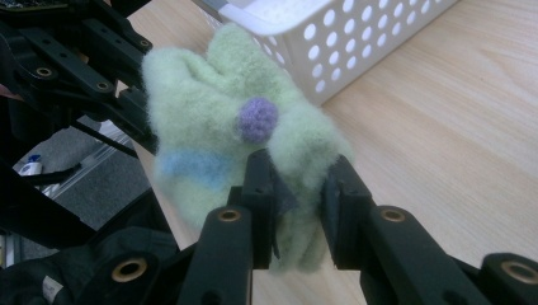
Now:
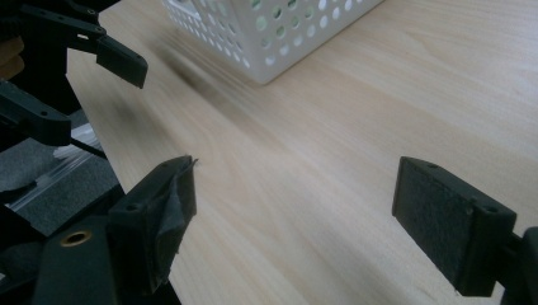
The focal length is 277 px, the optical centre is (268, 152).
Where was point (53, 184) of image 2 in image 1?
[96, 167]
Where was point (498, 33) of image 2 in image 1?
out of view
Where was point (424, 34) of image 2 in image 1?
[504, 54]
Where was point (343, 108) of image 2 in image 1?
[403, 147]
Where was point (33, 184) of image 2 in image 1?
[79, 166]
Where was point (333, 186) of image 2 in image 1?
hidden
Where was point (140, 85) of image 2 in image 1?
hidden
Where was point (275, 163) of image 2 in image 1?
hidden
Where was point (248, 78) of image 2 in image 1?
hidden
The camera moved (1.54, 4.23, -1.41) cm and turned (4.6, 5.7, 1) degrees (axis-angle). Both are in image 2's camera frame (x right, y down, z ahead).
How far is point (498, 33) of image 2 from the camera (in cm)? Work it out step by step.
Same point in image 1: out of view, so can't triangulate
Depth ≈ 20.7 cm
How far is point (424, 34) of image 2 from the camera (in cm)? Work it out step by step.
Same point in image 1: (504, 54)
Lens distortion: small
Without the rotation = (504, 54) rotated by (-4.6, -5.7, -1) degrees = (454, 81)
Disparity in y = 81 − 34 = 47 px
Pixels from centre = 81 − 152 = -71 px
Depth = (focal length × move down − pixels from centre × move ahead) ÷ disparity = (277 × 4.23 − (-71) × (-1.41)) ÷ 47 = (1171.71 − 100.11) ÷ 47 = 1071.6 ÷ 47 = 22.8 cm
